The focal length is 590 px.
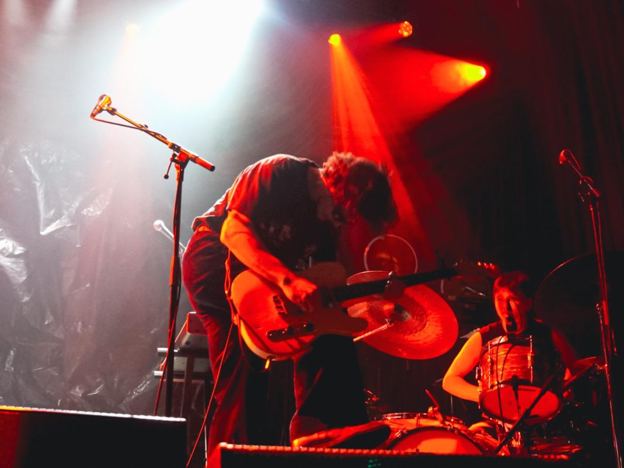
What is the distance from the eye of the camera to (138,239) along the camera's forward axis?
5.77 m

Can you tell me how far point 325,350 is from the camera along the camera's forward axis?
2937mm

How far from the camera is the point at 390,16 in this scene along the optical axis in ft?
18.3

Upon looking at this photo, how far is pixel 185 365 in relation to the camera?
13.1 feet

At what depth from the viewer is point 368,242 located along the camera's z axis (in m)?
4.97

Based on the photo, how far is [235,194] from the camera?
10.6ft

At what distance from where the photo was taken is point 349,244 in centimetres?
499

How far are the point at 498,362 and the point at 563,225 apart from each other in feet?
7.05

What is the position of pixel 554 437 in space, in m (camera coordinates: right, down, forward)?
(1.30, 1.09, 3.16)

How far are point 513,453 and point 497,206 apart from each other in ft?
9.27

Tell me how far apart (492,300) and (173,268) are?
271cm

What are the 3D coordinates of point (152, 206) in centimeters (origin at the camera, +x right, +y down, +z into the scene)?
(-160, -27, 587)

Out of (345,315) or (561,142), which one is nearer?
(345,315)

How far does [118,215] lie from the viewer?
229 inches

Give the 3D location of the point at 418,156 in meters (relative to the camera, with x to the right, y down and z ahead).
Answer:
(1.04, -0.75, 5.71)

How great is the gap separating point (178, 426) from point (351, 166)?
2528mm

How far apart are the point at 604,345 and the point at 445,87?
345cm

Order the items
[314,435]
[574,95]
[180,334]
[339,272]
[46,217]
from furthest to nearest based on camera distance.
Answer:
[46,217] > [574,95] > [180,334] > [339,272] > [314,435]

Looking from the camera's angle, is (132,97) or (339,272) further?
(132,97)

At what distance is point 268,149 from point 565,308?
344cm

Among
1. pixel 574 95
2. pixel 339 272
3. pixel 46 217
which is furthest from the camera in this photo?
pixel 46 217

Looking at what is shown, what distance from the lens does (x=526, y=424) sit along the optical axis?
10.0 feet

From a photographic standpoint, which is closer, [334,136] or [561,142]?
[561,142]
